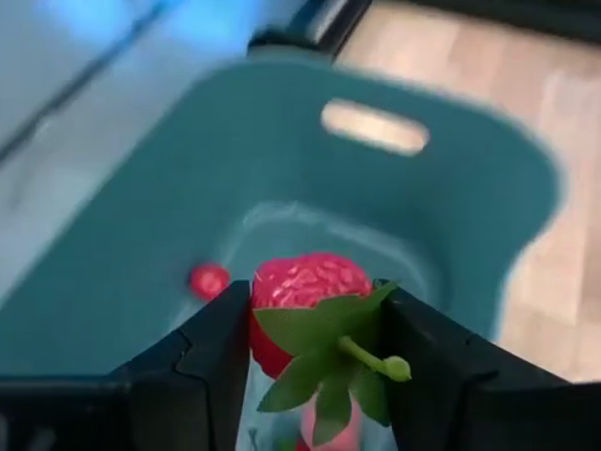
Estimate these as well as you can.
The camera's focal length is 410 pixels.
<question>How far is the point at x=441, y=110 from me, looking through this camera in cm?</question>
<answer>Approximately 21.1 cm.</answer>
<question>Is the point at x=223, y=108 more remote from the camera than the point at x=600, y=48? Answer yes or no.</question>
<answer>no</answer>
<question>Distance of the point at x=124, y=397 from the lens in cm?</question>
<answer>Estimated at 3.6 cm.</answer>
<question>Ranking the point at x=132, y=286 and the point at x=182, y=318 by distance from the camera, which comes out farther?</question>
<answer>My answer is the point at x=182, y=318.</answer>
<question>What's the depth to the point at x=461, y=287 in cm?</question>
<answer>Somewhere near 24.7 cm.</answer>
